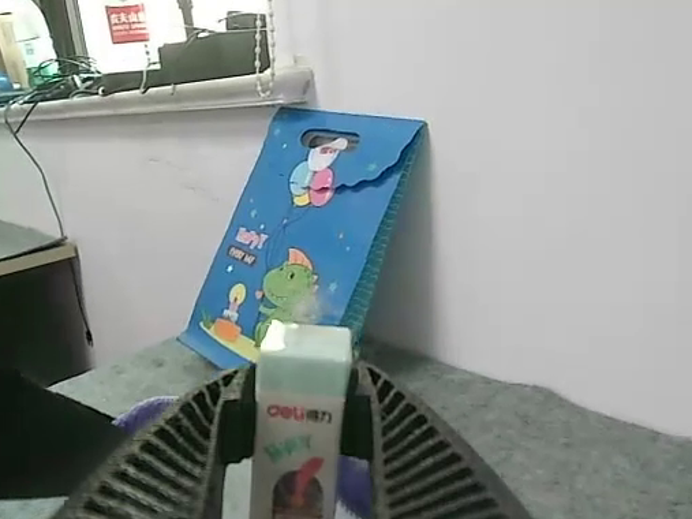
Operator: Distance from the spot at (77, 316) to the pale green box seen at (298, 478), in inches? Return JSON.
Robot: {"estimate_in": 49.4}
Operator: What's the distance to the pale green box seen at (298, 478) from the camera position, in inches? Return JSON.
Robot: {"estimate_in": 4.7}
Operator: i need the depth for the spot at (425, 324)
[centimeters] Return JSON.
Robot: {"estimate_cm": 56.8}
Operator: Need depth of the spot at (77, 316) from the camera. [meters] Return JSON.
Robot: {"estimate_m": 1.251}
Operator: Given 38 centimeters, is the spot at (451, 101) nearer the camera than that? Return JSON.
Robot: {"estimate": false}
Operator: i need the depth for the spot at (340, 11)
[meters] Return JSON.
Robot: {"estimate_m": 0.552}
